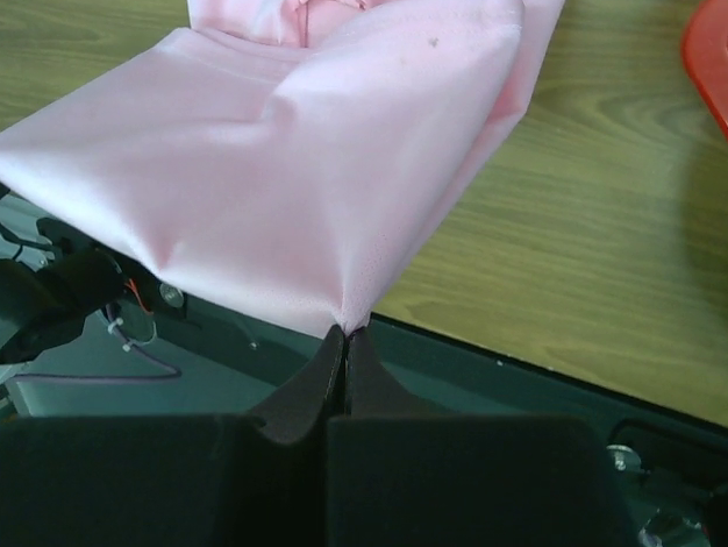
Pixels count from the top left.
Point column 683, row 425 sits 318 millimetres from the camera.
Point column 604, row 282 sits 296 millimetres from the camera.
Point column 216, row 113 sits 238 millimetres from the camera.
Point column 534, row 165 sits 280 millimetres from the camera.
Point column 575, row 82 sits 251 millimetres from the camera.
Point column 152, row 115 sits 233 millimetres from the camera.
